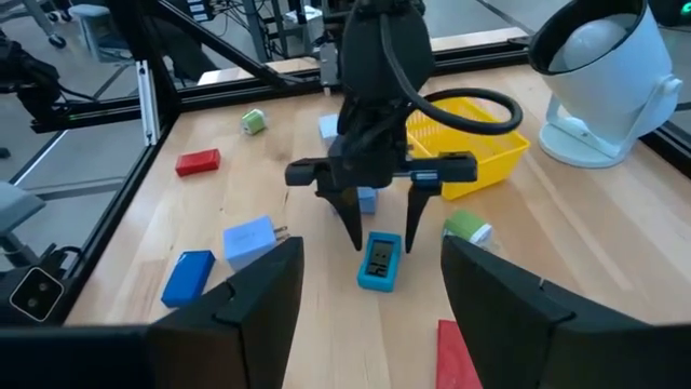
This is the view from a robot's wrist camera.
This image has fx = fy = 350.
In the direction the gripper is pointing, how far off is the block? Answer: Approximately 8 inches.
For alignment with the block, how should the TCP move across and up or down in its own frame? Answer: Slide 1 inch to the right and 5 inches down.
